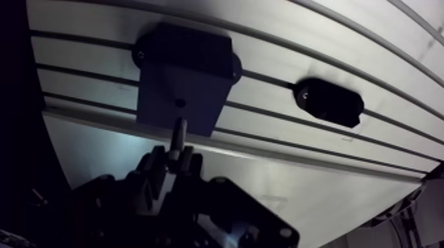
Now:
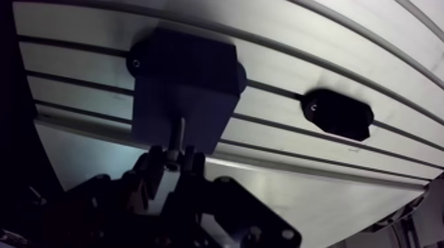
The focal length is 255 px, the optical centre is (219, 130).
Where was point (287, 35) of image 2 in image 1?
[278, 27]
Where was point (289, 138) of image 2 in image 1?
[284, 127]
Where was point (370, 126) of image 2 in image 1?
[362, 115]
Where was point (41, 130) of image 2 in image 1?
[49, 121]
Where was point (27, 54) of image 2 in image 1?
[38, 48]
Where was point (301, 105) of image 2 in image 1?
[293, 93]
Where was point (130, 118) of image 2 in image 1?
[135, 108]
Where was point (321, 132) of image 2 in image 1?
[314, 120]
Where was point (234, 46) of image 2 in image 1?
[230, 38]
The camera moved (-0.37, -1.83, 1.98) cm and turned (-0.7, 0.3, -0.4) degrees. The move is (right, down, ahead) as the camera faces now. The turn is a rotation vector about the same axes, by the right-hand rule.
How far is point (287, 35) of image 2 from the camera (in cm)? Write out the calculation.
Same point in image 1: (278, 27)
Lens distortion: too large to triangulate
Depth ≈ 21.0 cm
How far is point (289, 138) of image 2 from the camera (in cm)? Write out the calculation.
Same point in image 1: (284, 127)
Lens distortion: small
Corrected for the turn = (284, 127) rotated by (0.7, -0.3, 0.4) degrees = (283, 124)
Disparity in y = 124 - 138 = -14 px
Pixels from centre = 124 - 130 = -6 px
Depth = (focal length × move down - pixels from centre × move ahead) / disparity = (255 × (-1.83) - (-6) × 1.98) / (-14) = (-466.65 - (-11.88)) / (-14) = -454.77 / (-14) = 32.5 cm
